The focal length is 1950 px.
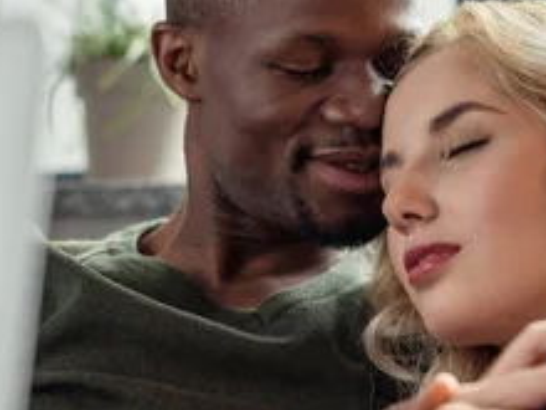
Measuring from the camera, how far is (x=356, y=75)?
1548 millimetres

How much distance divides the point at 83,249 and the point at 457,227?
0.54m

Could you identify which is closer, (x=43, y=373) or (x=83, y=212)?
(x=43, y=373)

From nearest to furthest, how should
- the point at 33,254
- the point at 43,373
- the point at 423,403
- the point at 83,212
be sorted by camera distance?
1. the point at 33,254
2. the point at 423,403
3. the point at 43,373
4. the point at 83,212

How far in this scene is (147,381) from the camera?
1493 millimetres

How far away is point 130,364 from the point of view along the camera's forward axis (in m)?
1.51

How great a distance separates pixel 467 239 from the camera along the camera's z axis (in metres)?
1.31

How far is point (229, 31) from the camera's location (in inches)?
65.1

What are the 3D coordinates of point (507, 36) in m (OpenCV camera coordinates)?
(0.17, -0.12, 1.38)

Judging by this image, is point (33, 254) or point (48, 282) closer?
point (33, 254)

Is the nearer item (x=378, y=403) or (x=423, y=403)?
(x=423, y=403)

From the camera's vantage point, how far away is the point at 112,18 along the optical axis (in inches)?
96.8

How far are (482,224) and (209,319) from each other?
324mm

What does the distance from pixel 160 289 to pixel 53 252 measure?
102mm

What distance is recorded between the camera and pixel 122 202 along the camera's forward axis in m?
2.27

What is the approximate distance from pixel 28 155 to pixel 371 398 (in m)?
0.84

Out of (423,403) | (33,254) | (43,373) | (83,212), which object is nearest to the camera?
(33,254)

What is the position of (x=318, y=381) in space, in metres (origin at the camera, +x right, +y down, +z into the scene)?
(0.04, 0.14, 1.51)

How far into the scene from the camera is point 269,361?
4.92 ft

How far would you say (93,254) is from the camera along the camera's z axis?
1666mm

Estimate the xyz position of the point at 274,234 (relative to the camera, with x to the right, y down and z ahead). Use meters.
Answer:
(0.00, 0.03, 1.65)

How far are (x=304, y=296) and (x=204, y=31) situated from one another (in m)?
0.27

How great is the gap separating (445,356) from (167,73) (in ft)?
1.49
